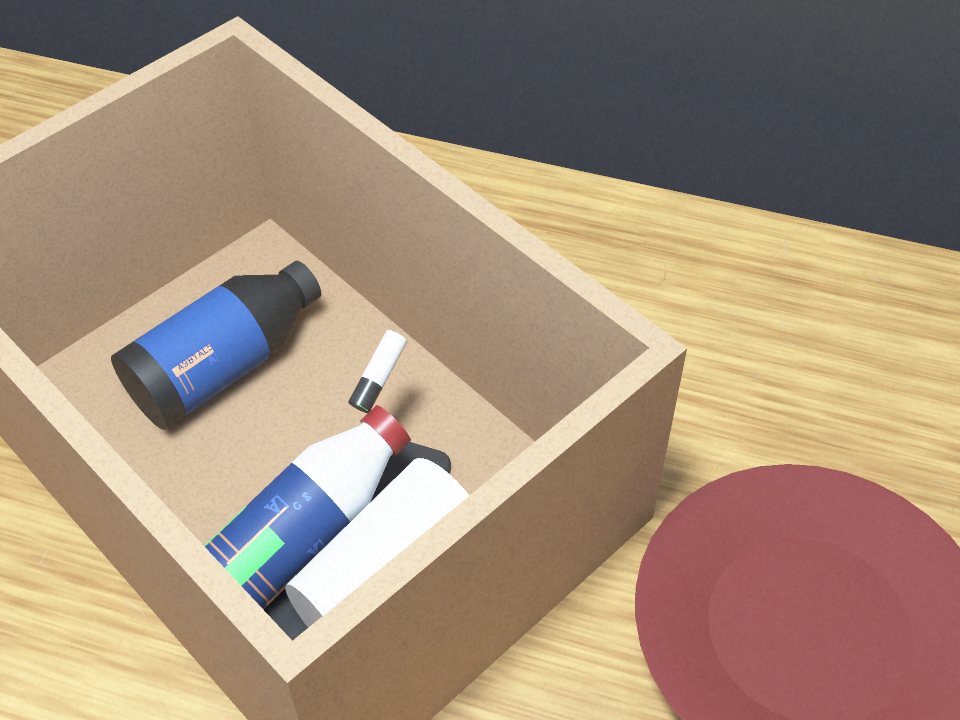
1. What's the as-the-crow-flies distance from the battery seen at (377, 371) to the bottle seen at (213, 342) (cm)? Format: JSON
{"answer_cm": 12.1}
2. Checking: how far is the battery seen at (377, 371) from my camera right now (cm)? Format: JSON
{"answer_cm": 73.9}
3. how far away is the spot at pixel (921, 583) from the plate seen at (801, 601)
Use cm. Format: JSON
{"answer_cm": 7.1}
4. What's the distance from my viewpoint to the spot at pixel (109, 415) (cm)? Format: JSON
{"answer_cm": 82.0}
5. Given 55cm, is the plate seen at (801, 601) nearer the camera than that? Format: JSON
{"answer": false}
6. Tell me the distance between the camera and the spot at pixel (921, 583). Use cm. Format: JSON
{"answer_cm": 73.4}
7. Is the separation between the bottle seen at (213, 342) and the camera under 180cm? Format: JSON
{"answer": true}
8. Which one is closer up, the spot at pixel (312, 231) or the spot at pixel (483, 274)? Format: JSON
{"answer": "spot at pixel (483, 274)"}
